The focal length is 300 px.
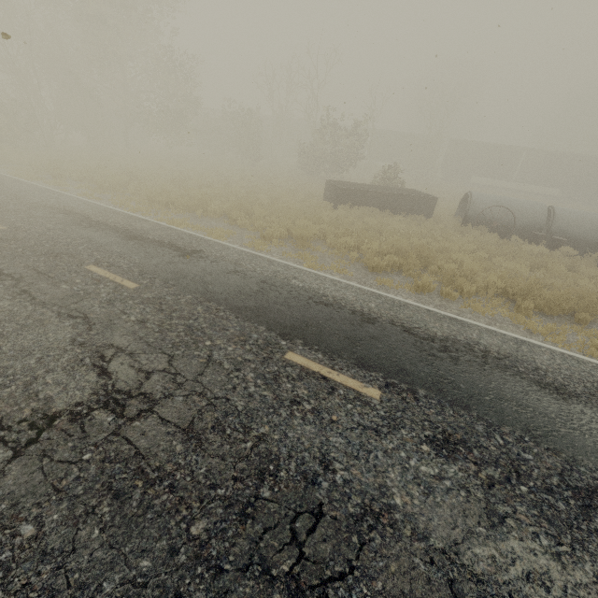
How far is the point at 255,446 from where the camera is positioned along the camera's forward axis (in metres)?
3.30

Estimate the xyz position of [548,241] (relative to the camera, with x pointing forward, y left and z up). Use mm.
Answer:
(14977, -12519, 2878)

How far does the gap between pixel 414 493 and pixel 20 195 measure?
14624 mm

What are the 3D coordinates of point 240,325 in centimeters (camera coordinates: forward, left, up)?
(524, 102, -47)

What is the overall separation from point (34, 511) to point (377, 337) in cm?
483

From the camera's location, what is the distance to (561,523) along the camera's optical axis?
2.96m

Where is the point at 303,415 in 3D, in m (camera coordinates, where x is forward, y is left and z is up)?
(3.73, -0.05, -1.45)

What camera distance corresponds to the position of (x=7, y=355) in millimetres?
4051

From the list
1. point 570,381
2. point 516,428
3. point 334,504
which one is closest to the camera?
point 334,504

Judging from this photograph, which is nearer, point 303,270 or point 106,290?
point 106,290

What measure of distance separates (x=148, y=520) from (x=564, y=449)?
4.79 meters

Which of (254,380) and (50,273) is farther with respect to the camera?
(50,273)

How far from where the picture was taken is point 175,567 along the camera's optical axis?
7.75ft

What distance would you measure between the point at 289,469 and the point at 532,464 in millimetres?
2856

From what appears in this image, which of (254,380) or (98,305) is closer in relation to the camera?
(254,380)

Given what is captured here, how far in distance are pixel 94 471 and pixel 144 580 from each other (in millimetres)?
1127

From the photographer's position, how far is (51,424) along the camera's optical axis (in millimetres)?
3273

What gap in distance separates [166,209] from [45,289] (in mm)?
7605

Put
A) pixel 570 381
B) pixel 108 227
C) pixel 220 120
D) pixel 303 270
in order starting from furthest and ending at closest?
pixel 220 120, pixel 108 227, pixel 303 270, pixel 570 381

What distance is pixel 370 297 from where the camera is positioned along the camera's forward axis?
278 inches

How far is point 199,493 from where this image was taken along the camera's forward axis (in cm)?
283

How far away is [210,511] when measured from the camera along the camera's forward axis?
2.72m
